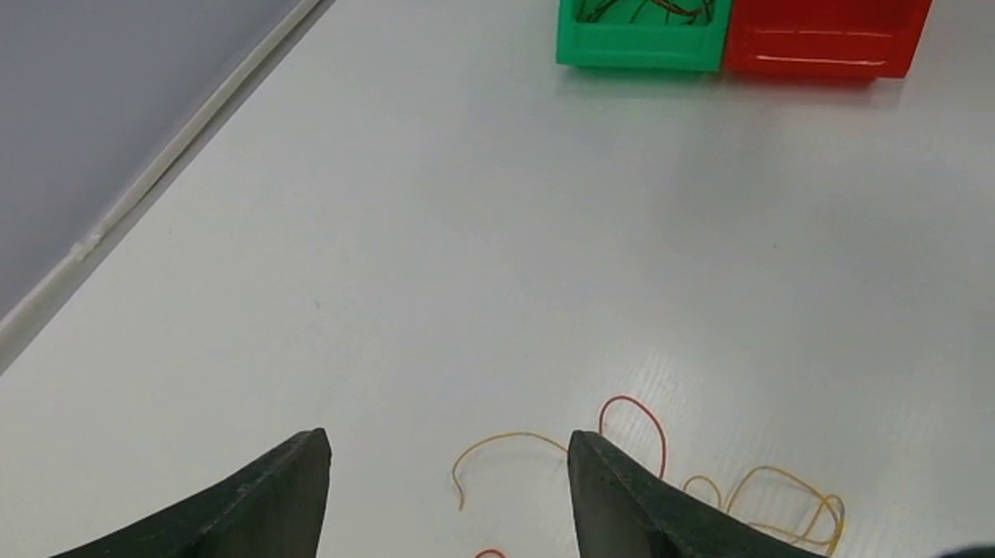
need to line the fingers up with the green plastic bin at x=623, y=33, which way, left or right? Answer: Right.
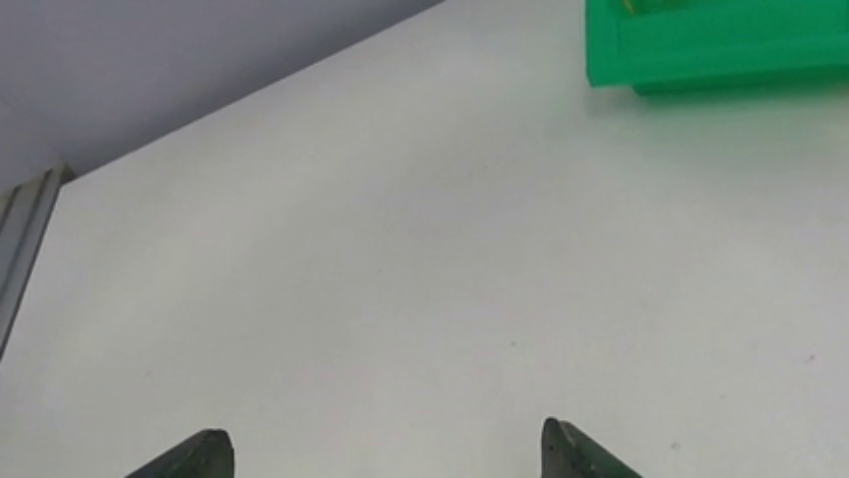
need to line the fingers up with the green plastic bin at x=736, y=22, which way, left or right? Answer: Right.
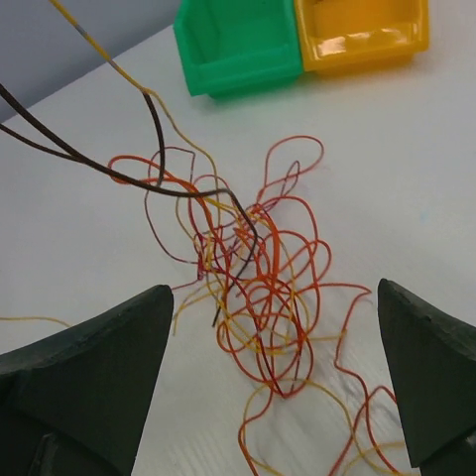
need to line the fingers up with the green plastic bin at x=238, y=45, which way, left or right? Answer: Left.
